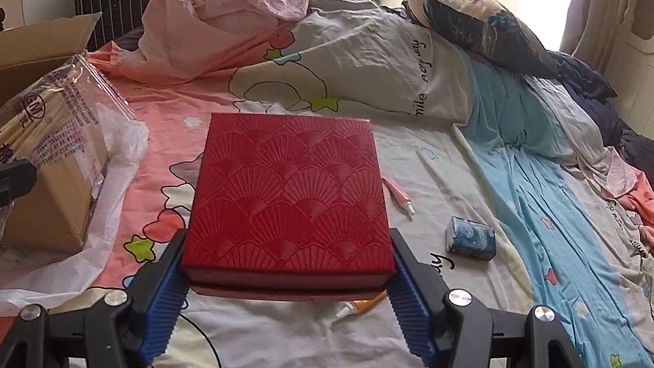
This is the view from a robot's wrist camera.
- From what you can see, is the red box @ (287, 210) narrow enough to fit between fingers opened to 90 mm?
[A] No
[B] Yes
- [B] Yes
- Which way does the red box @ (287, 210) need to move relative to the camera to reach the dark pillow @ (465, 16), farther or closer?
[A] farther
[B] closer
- [A] farther
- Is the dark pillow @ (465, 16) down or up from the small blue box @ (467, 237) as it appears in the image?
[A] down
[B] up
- [B] up
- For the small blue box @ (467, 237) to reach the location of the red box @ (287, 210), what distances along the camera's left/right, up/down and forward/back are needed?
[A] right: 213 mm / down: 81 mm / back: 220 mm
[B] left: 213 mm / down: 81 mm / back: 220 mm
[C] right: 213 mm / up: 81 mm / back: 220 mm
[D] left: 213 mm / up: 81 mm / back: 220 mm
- [D] left: 213 mm / up: 81 mm / back: 220 mm
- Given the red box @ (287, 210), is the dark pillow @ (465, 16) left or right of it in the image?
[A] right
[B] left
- [A] right
